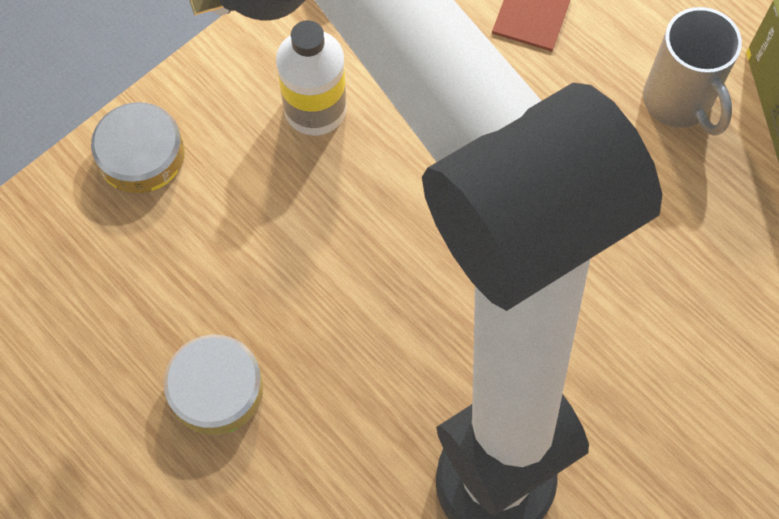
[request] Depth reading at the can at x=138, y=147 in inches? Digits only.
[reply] 44.7
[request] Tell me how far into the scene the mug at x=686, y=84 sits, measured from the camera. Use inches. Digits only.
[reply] 43.8
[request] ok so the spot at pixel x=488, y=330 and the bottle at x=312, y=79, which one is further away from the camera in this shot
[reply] bottle at x=312, y=79
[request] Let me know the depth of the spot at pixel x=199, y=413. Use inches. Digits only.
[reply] 40.9
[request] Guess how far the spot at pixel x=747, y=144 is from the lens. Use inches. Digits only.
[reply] 46.4
